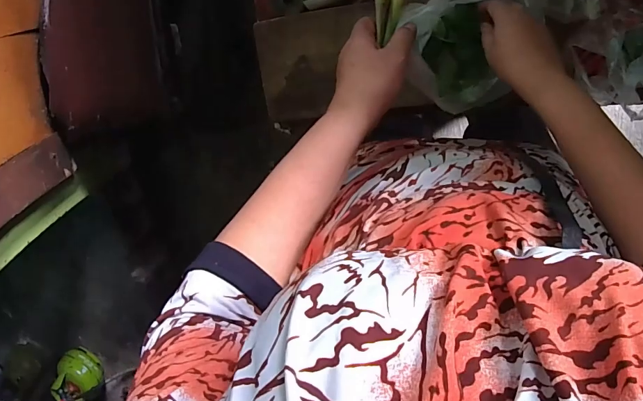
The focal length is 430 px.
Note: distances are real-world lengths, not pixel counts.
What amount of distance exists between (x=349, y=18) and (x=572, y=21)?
0.966ft

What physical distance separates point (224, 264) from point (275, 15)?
37.8cm

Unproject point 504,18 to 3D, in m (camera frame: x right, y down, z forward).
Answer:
(0.180, -0.194, 0.389)

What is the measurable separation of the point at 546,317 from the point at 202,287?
267mm

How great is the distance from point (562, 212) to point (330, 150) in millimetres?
205

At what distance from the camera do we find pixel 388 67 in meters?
0.388

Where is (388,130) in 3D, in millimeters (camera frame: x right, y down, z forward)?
(181, -193, 1162)

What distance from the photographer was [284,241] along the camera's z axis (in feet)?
1.199

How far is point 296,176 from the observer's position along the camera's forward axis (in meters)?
0.378

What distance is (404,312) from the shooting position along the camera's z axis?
0.638ft

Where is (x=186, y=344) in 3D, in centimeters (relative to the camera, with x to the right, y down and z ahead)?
(-10.3, 10.1, 29.0)

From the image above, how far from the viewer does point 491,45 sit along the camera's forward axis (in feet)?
1.317

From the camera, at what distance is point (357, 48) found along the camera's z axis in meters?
0.409

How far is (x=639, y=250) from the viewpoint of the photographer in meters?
0.285

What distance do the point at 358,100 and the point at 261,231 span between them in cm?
14.7

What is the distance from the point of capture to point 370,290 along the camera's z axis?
0.660 feet

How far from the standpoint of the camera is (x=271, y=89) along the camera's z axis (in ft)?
1.959
